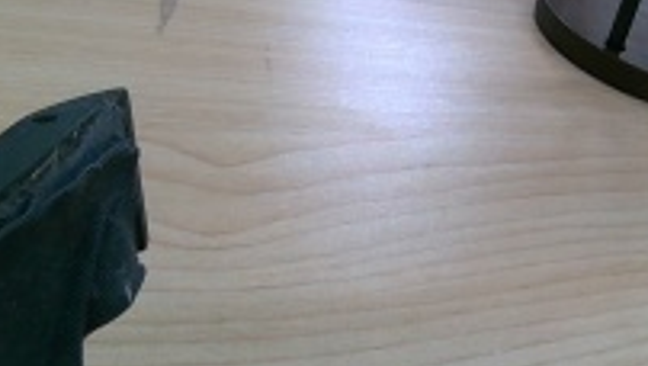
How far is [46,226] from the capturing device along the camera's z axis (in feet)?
0.24

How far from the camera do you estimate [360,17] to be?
0.27 m

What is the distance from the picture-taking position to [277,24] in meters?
0.25

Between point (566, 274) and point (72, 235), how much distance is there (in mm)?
135

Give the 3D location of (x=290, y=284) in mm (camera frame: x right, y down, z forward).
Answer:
(-7, 23, 167)

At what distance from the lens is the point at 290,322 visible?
16.0 cm

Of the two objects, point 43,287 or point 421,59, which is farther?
point 421,59

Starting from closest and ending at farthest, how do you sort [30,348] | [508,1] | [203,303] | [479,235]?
[30,348] < [203,303] < [479,235] < [508,1]

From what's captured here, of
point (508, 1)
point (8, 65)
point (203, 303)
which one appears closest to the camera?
point (203, 303)

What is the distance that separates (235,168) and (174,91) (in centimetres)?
3.8

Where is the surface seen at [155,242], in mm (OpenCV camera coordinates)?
(-39, 13, 172)

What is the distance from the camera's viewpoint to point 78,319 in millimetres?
82

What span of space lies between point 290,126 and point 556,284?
0.09m

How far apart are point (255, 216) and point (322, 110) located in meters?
0.05

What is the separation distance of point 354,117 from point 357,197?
0.119 feet

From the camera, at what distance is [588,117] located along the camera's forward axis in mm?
235

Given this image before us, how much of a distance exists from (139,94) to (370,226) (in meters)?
0.08

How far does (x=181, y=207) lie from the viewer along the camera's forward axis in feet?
0.59

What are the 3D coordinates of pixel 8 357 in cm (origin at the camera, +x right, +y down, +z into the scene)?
(-2.9, 1.6, 7.1)

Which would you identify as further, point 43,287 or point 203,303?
point 203,303

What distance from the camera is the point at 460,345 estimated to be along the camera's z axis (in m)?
0.16

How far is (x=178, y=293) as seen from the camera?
0.16m

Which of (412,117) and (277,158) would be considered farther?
(412,117)
